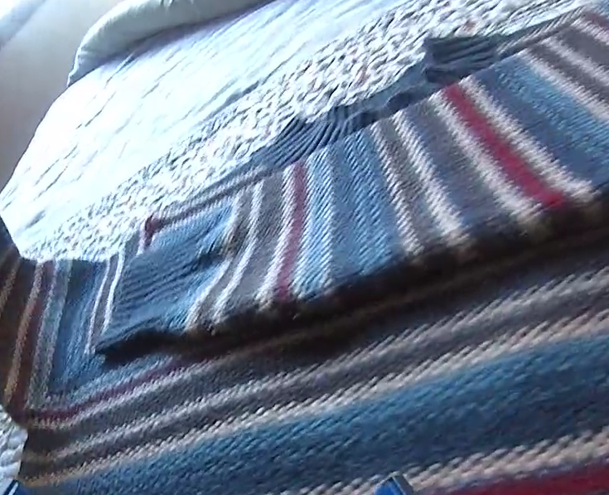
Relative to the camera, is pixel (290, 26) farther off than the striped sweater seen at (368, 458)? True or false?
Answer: true
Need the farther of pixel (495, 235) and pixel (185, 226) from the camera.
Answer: pixel (185, 226)
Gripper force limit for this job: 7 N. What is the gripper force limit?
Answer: 7 N
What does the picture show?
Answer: A knitted garment with blue, grey, cream and red stripes lies on a pale, textured bedspread, with the blue tips of a gripper at the bottom edge.
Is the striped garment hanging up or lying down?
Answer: It is lying down, with a sleeve laid across its body.
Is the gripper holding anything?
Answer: No, the gripper does not appear to be holding anything.
